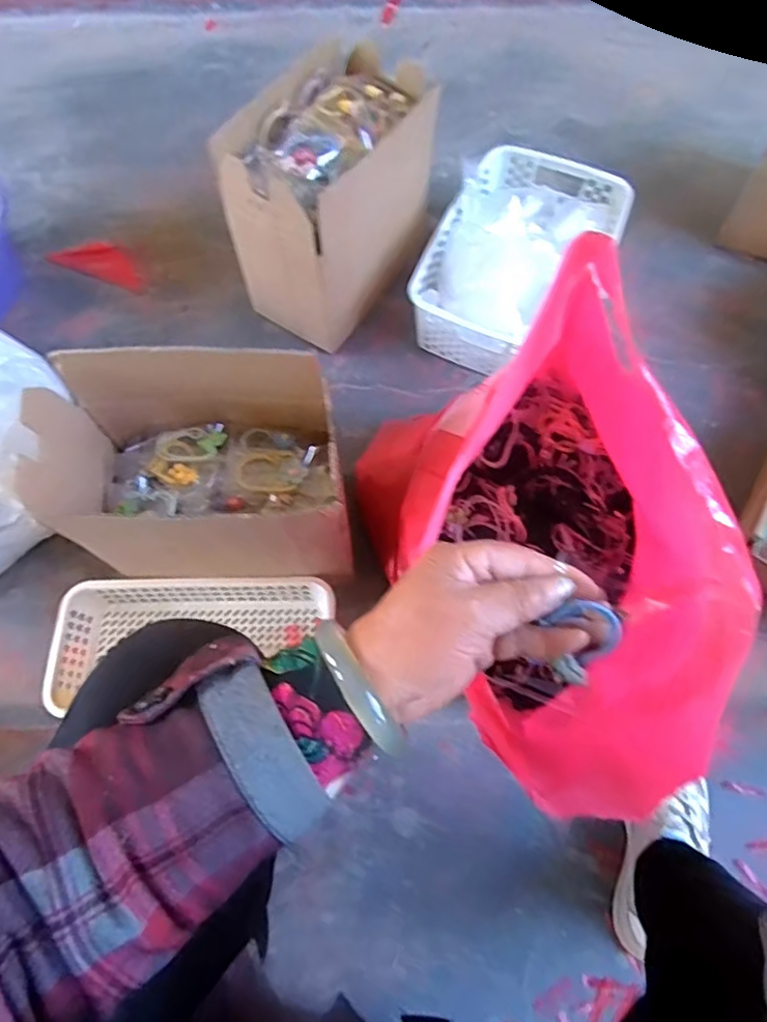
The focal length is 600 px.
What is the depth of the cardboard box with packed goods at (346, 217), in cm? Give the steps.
Endpoints: (332, 41), (332, 353)
Actual size ≈ 36.7 cm
Size in pixels = 353 − 41 = 312 px
Depth = focal length × actual size / size in pixels = 600 × 36.7 / 312 = 70.6 cm
